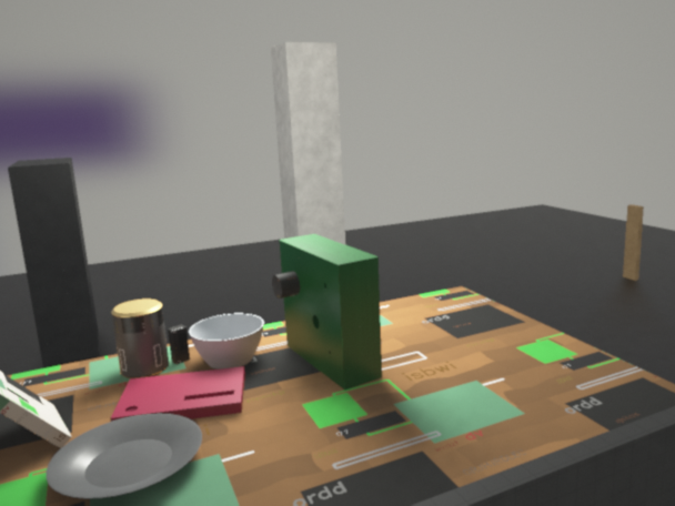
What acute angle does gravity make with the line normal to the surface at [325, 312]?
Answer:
90 deg
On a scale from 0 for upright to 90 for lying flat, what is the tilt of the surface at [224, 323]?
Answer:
14 deg
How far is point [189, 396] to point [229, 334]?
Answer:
0.199 m
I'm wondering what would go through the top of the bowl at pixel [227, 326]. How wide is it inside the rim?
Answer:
0.116 m
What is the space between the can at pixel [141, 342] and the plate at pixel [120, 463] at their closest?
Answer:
0.151 m
